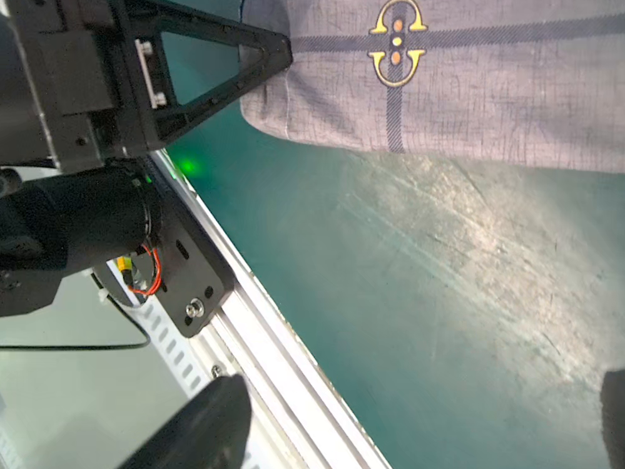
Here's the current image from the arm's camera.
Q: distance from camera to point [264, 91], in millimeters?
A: 257 millimeters
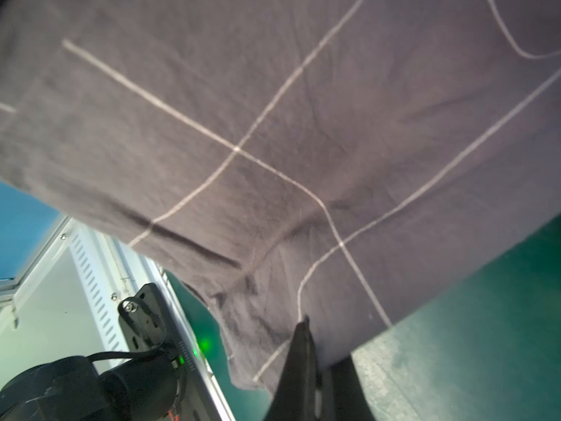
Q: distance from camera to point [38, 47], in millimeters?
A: 66 millimeters
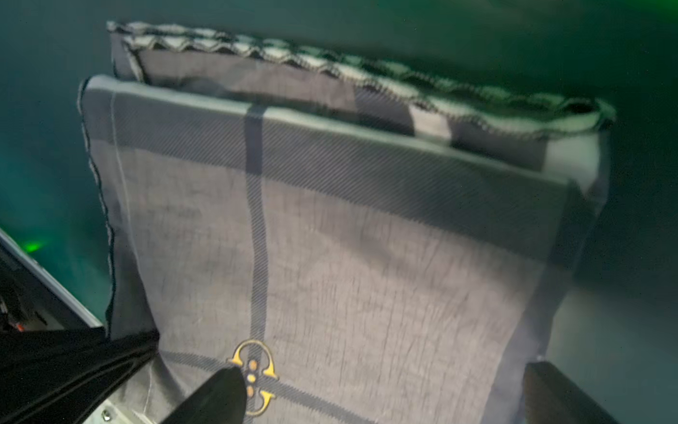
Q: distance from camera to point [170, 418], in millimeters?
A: 75 millimeters
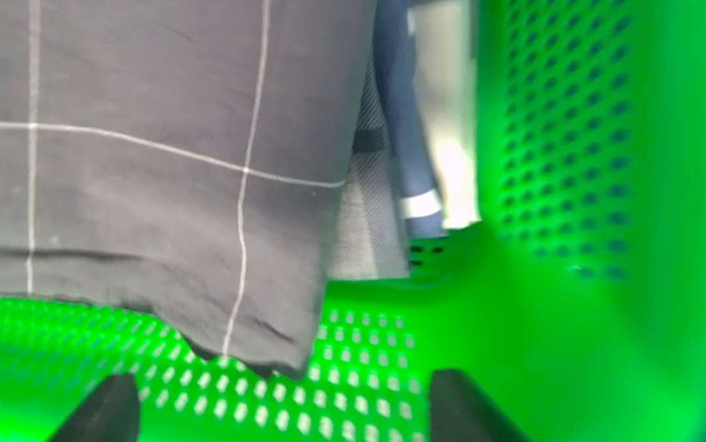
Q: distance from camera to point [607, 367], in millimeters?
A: 138 millimeters
